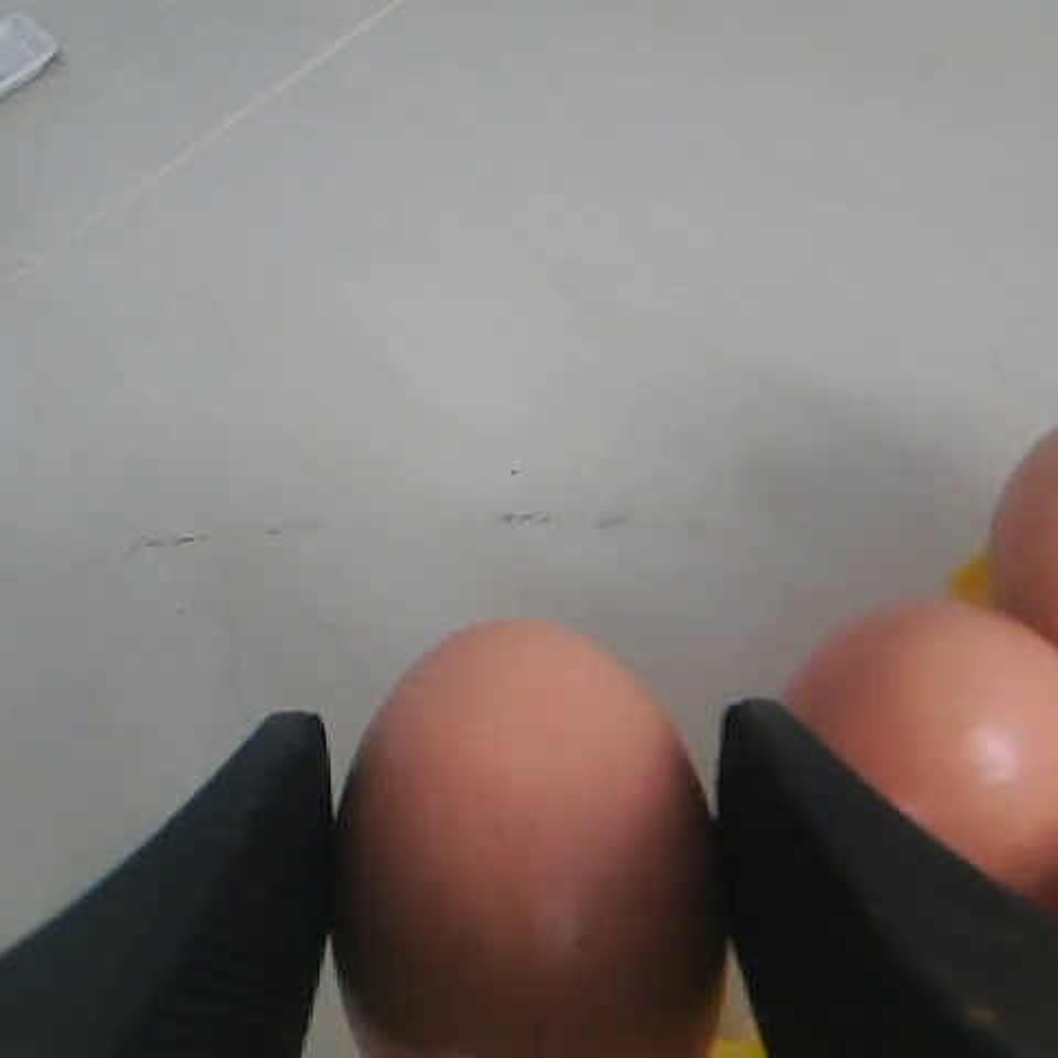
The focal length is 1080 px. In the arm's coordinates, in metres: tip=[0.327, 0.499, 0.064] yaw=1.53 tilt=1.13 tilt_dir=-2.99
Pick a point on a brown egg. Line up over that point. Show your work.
Brown egg: pixel (525, 851)
Where the gripper would land: (522, 791)
Offset right in the picture ≈ 0.005 m
Offset up in the picture ≈ -0.013 m
Picture right, in the arm's axes = (cos(yaw), sin(yaw)) = (cos(1.53), sin(1.53)) = (0.041, 0.999)
Picture up, in the arm's axes = (-sin(yaw), cos(yaw)) = (-0.999, 0.041)
Move = offset right × picture right + offset up × picture up = 0.005 × (0.041, 0.999) + (-0.013) × (-0.999, 0.041) = (0.013, 0.004) m
Goal = tip + move = (0.327, 0.499) + (0.013, 0.004) = (0.340, 0.503) m
Length of the move = √(0.013² + 0.004²) = 0.014 m
Lined up to begin with (within 0.02 m)? 0.014 < 0.02, so yes
